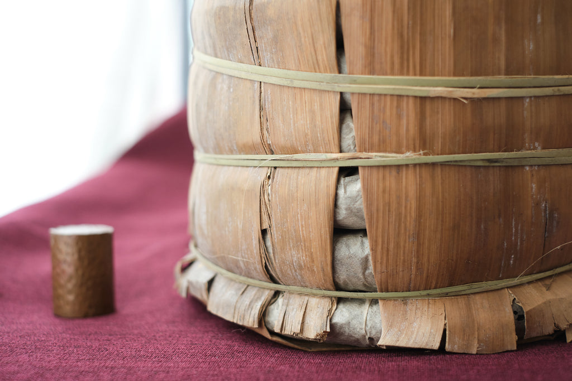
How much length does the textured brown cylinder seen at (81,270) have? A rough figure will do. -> 0.04 metres
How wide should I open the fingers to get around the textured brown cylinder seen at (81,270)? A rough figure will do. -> 0.03 metres
